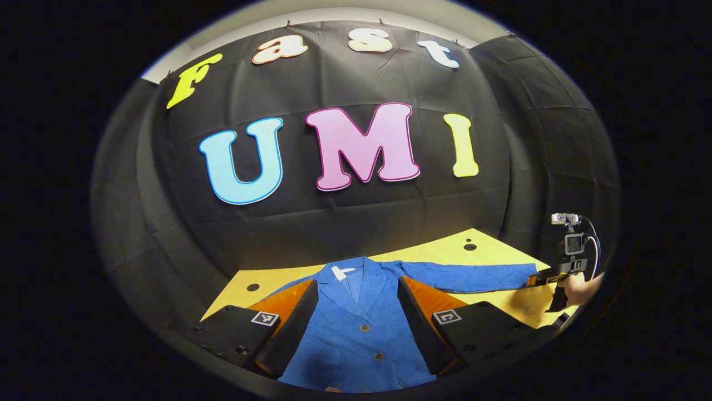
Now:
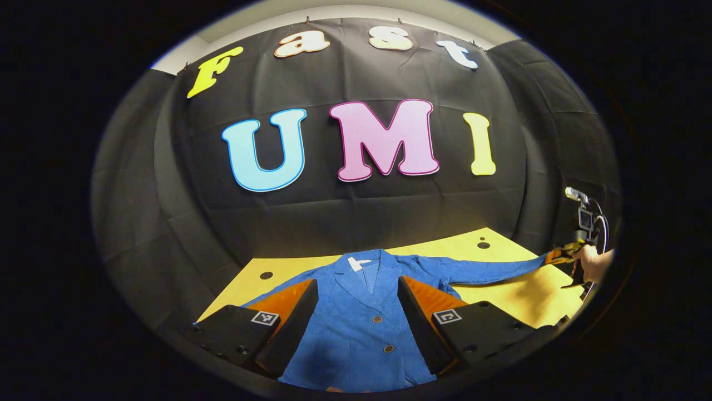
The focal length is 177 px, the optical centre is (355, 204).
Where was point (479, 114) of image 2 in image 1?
[460, 114]
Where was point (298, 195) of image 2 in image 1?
[278, 206]
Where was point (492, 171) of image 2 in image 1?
[474, 172]
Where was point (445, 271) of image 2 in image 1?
[430, 276]
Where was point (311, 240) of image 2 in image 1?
[295, 251]
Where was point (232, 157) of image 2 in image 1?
[210, 170]
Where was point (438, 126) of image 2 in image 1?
[418, 129]
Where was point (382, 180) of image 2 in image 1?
[362, 188]
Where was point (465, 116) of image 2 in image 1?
[445, 117]
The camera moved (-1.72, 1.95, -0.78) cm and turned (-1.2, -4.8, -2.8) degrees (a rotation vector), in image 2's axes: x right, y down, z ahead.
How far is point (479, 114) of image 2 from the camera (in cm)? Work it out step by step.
Match in image 1: (460, 114)
Lens distortion: too large to triangulate
Depth ≈ 49.3 cm
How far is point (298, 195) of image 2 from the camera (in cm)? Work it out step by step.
Match in image 1: (278, 206)
Lens distortion: small
With the camera's turn undone = (278, 206) rotated by (1.2, 4.8, 2.8) degrees = (295, 199)
Disparity in y = 199 − 195 = 4 px, too small to triangulate
Depth ≈ 59.0 cm
